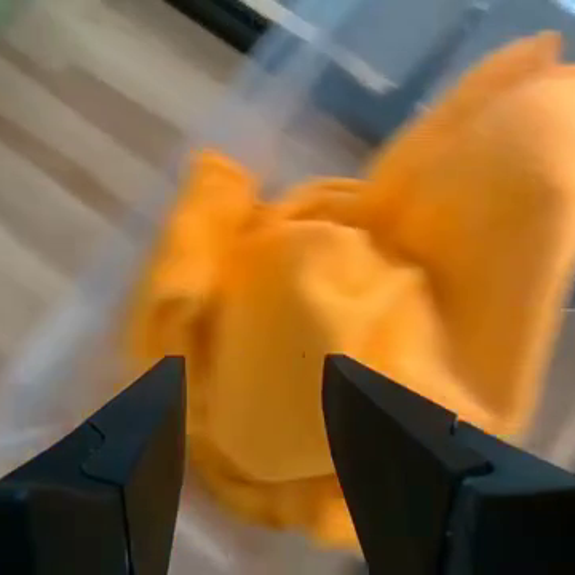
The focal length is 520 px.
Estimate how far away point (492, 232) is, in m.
0.168
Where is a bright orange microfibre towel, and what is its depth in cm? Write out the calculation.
Pixel: (403, 269)
Edges: (180, 200), (556, 329)
Size in the image = sqrt((556 - 180)**2 + (329 - 200)**2) = 398 px
Actual size ~ 12.9 cm
Depth = focal length * actual size / size in the image = 520 * 12.9 / 398 = 16.9 cm
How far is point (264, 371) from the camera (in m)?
0.179
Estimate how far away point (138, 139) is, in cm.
33.1
